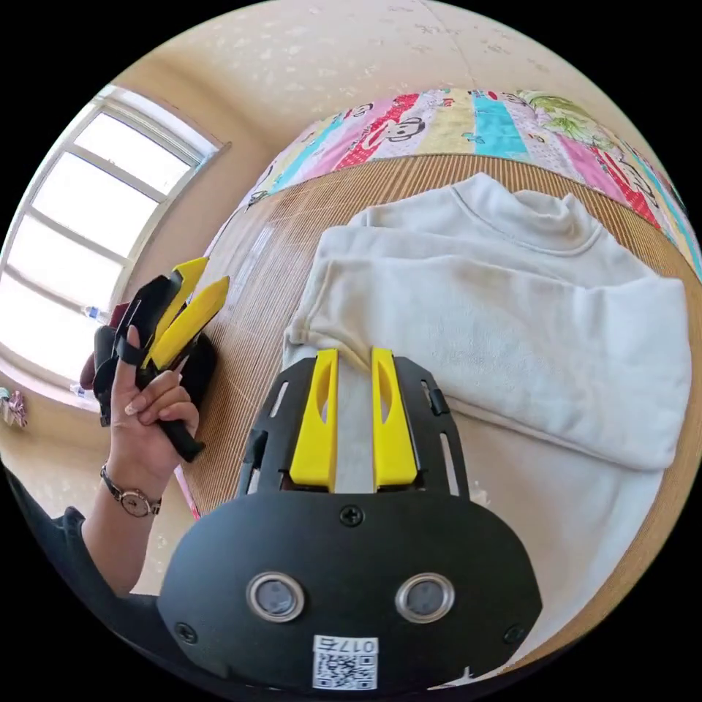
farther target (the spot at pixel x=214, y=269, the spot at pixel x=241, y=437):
The spot at pixel x=214, y=269.
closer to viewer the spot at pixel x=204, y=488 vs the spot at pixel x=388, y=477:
The spot at pixel x=388, y=477.
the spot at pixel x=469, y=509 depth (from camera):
4.3 centimeters.
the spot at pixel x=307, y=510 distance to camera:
4.5 centimeters.
